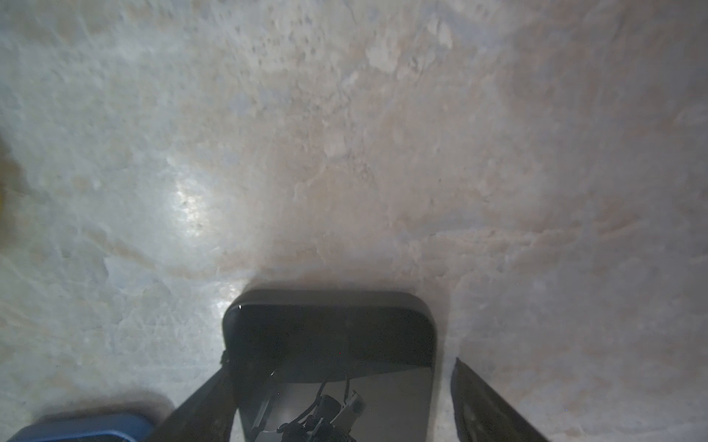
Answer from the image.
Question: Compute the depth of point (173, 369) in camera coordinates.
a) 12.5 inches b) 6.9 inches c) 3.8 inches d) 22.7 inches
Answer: c) 3.8 inches

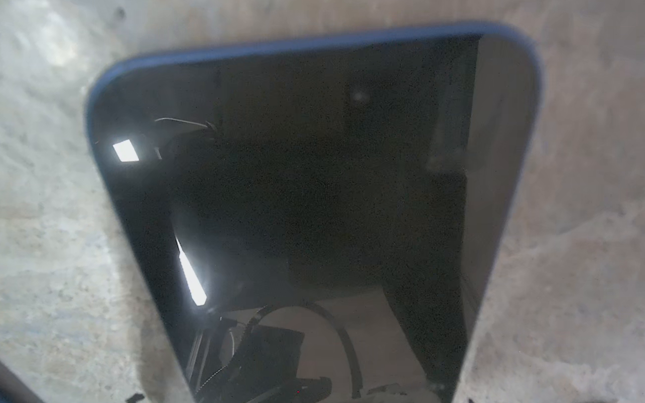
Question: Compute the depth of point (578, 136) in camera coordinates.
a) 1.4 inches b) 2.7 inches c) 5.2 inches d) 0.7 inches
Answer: b) 2.7 inches

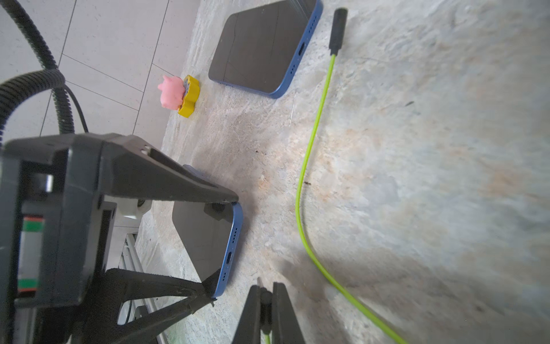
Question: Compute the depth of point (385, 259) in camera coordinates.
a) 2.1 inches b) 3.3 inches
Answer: b) 3.3 inches

